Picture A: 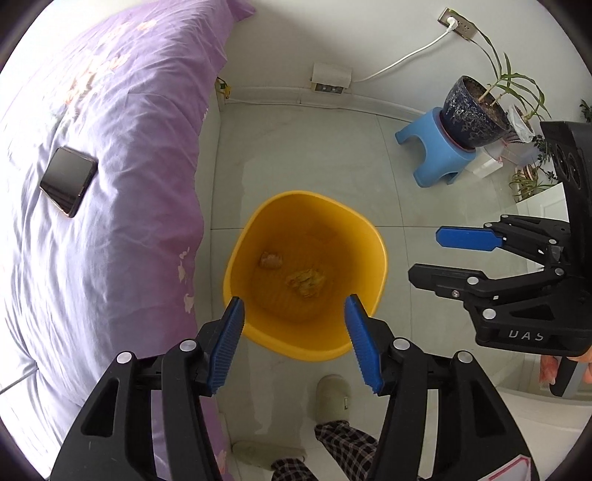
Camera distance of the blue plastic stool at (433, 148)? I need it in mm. Seen from the camera, the blue plastic stool at (433, 148) lies at a depth of 661mm.
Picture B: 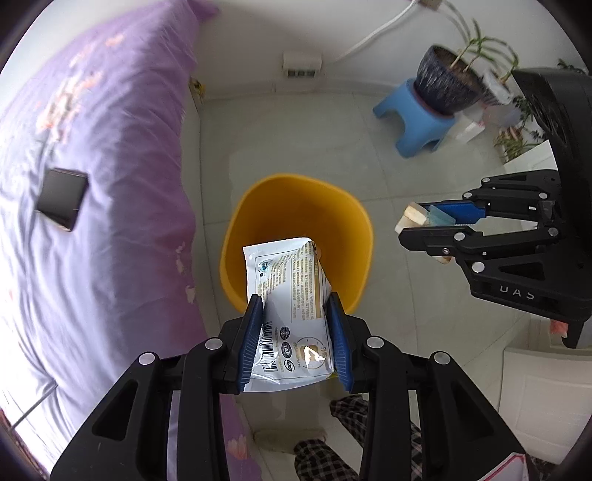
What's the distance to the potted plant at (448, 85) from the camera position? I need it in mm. In camera coordinates, the potted plant at (448, 85) has a depth of 446mm.
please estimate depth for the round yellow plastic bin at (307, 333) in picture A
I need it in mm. The round yellow plastic bin at (307, 333) in picture A appears at a camera distance of 389mm.
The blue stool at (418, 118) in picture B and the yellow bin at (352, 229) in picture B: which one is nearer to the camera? Weighing the blue stool at (418, 118) in picture B against the yellow bin at (352, 229) in picture B for camera distance, the nearer is the yellow bin.
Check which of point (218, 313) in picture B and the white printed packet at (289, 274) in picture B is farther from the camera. Depth comparison of point (218, 313) in picture B and the white printed packet at (289, 274) in picture B: the farther is point (218, 313) in picture B.
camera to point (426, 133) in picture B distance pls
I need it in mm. Point (426, 133) in picture B has a depth from the camera of 663mm.
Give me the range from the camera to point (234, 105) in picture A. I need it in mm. From the look of it, point (234, 105) in picture A is 768mm from the camera.
